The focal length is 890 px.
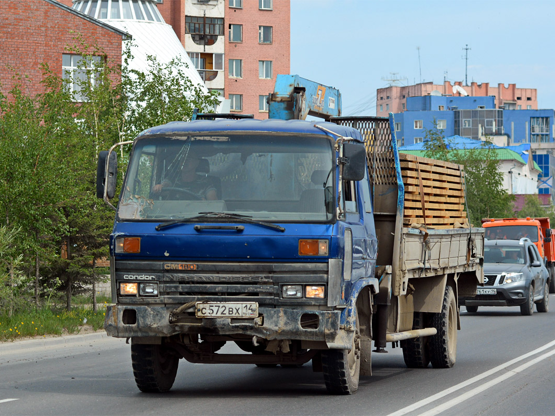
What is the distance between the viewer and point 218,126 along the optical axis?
8.91 meters

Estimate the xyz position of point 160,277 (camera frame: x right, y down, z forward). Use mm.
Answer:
(-1091, 648, 8273)

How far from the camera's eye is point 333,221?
8189mm

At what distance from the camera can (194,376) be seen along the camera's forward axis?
435 inches

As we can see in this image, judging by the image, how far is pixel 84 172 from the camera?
18.4 metres

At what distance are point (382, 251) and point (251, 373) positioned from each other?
263 cm

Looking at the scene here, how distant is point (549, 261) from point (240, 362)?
30.5 metres

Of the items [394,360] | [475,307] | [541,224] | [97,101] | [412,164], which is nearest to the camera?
[412,164]

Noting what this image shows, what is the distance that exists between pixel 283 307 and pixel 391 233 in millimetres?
2553

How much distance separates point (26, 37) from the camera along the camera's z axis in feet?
138

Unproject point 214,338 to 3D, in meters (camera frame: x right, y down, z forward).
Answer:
(-0.61, 1.26, 8.56)

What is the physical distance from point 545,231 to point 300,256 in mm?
30213

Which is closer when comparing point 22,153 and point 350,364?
point 350,364

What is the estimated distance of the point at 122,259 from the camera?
8369mm

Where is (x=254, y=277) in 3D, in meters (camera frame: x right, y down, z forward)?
(-0.21, 0.64, 8.13)

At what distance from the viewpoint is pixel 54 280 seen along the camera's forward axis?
18.2m

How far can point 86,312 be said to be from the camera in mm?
18332

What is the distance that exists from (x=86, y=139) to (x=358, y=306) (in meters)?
11.3

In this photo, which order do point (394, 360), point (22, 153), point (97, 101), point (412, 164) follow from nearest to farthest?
point (412, 164)
point (394, 360)
point (22, 153)
point (97, 101)

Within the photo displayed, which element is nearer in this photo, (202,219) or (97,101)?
(202,219)

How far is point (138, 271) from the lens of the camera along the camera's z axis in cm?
832

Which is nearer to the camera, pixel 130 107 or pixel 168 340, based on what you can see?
pixel 168 340

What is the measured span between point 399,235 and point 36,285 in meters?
10.1
